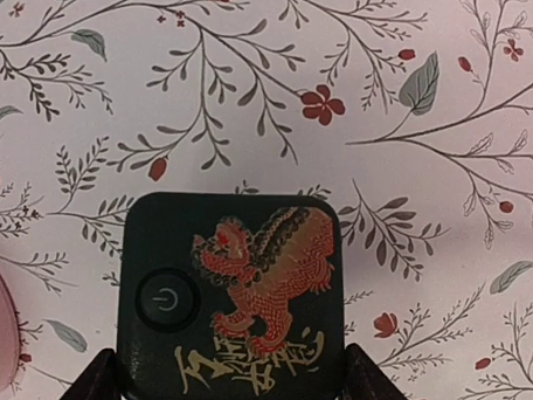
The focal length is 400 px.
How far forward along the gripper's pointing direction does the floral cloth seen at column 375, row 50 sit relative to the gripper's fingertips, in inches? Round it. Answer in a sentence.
Ignoring sideways offset, the floral cloth seen at column 375, row 50 is ahead of the fingertips along the gripper's pointing direction by 5in.

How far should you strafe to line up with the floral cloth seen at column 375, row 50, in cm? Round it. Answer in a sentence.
Measured left/right from the fingertips, the floral cloth seen at column 375, row 50 sits 7cm to the right.

